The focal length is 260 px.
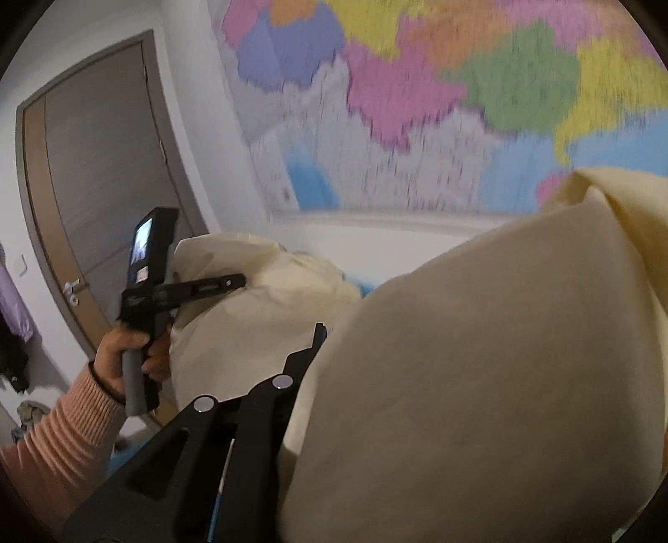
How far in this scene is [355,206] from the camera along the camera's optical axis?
1.150ft

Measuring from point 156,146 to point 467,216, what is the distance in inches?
49.46

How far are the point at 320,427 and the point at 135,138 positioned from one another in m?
1.327

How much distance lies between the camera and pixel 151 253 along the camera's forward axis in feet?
0.768

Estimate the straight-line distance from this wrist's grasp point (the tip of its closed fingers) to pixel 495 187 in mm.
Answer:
183

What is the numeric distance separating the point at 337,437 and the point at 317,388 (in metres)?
0.018

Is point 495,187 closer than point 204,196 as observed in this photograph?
Yes

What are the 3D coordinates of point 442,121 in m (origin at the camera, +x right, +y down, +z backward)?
(0.097, -0.132, -0.188)

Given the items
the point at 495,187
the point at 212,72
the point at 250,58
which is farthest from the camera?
the point at 212,72

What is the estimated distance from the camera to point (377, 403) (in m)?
0.068

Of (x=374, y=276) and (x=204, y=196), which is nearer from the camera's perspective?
(x=374, y=276)

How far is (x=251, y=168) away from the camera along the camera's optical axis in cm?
55.6

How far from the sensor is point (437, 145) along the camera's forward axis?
206 mm

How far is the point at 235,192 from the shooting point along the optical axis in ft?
2.323

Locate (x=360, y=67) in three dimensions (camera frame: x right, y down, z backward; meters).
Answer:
(0.028, -0.217, -0.214)

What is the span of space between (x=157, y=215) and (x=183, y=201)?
0.946 m

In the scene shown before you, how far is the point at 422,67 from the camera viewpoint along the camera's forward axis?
166 millimetres

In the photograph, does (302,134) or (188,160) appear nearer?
(302,134)

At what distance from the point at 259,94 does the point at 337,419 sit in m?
0.505

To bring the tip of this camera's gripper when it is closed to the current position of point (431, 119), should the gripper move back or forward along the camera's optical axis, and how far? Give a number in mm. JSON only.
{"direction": "forward", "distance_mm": 65}

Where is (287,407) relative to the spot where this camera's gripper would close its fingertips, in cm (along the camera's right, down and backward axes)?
(-1.6, 0.7, 5.8)

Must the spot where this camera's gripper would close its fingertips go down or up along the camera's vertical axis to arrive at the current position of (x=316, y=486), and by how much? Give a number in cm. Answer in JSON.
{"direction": "down", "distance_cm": 1.9}

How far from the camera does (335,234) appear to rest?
0.424 meters

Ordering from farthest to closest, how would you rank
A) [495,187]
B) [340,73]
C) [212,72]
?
[212,72], [340,73], [495,187]

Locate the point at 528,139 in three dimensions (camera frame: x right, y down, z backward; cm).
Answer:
(14.8, -9.9, -13.5)

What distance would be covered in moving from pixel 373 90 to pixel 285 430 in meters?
0.290

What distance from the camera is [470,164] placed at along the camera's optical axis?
0.625 feet
